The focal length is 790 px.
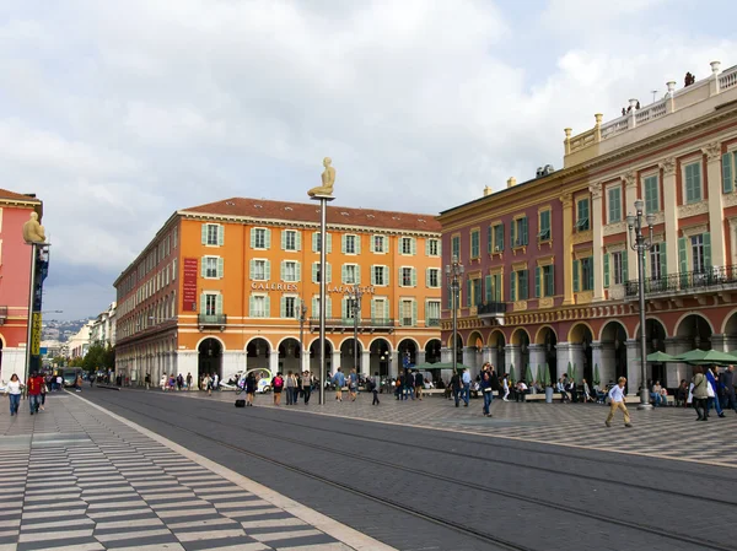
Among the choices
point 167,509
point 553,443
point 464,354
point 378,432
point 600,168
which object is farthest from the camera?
point 464,354

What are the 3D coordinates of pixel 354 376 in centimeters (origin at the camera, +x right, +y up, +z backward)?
(-82, -584, -4581)

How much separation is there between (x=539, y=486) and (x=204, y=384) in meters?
57.7

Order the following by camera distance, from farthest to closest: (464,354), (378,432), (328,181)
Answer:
(464,354) → (328,181) → (378,432)

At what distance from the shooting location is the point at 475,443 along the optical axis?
56.7ft

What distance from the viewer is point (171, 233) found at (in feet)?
250

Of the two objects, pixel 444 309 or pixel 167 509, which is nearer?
pixel 167 509

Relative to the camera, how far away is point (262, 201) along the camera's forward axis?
256ft

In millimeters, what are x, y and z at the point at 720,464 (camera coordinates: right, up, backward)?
(5882, -3161, -13203)

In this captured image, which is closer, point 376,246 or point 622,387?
point 622,387

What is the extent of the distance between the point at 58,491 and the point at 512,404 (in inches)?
1170

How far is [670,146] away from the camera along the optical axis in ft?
129

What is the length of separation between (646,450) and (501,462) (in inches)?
144

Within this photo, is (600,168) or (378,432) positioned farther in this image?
(600,168)

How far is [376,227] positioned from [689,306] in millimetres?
43215

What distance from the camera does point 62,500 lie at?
9.92 metres

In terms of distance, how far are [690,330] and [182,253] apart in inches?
1795

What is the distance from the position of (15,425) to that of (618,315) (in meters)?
30.4

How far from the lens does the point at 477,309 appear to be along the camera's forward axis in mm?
54938

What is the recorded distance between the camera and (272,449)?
16047 mm

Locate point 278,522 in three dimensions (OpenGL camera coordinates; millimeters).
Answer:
(-946, -2588, -8281)

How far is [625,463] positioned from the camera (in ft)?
44.5

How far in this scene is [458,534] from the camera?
7.75 metres
